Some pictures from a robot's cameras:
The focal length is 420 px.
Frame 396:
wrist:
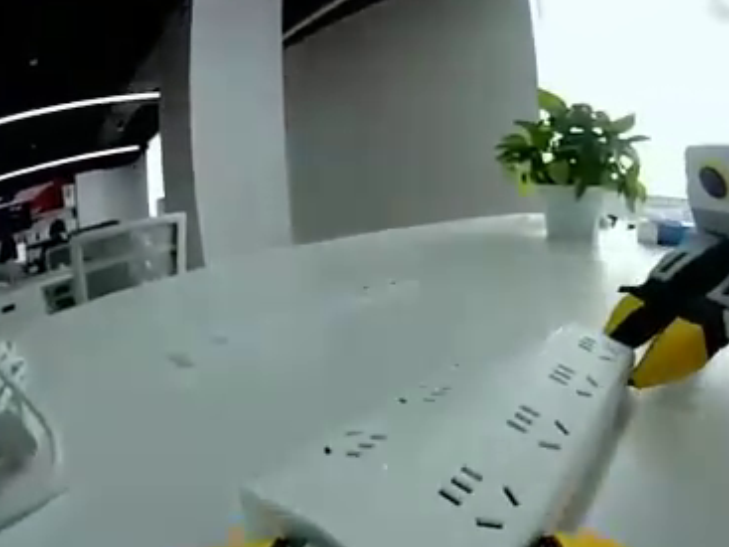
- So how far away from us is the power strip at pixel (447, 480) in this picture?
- Approx. 109 mm
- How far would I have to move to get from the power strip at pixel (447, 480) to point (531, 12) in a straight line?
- Approx. 2772 mm
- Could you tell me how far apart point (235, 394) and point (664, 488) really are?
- Approx. 242 mm
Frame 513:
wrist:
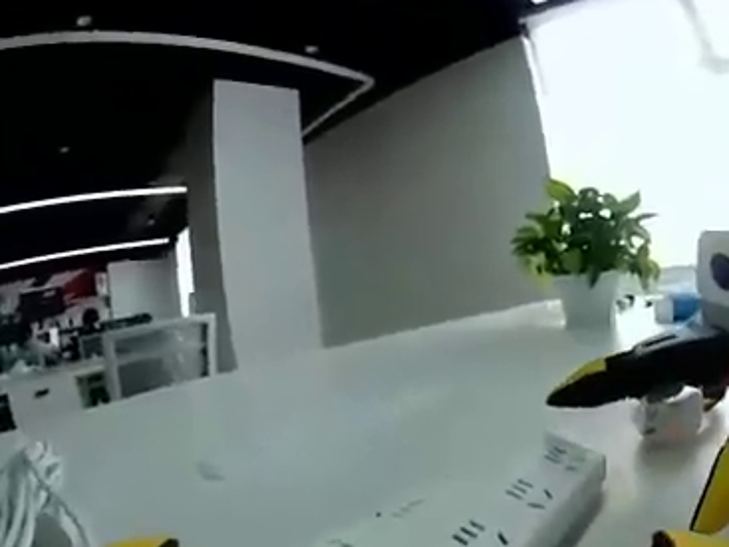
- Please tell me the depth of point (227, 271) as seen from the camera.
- Approx. 2683 mm
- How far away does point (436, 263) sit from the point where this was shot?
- Approx. 2982 mm
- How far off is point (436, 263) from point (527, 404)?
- Approx. 2609 mm
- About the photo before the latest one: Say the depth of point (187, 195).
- Approx. 2598 mm
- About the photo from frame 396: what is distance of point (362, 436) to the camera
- Approx. 131 mm
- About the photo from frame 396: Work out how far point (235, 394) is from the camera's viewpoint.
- Approx. 251 mm
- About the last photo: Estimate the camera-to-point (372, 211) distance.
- Approx. 3431 mm
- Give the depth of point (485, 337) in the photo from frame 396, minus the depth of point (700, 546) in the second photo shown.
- 253 mm
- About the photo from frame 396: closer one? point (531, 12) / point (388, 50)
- Point (531, 12)
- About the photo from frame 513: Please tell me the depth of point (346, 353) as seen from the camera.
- Approx. 988 mm
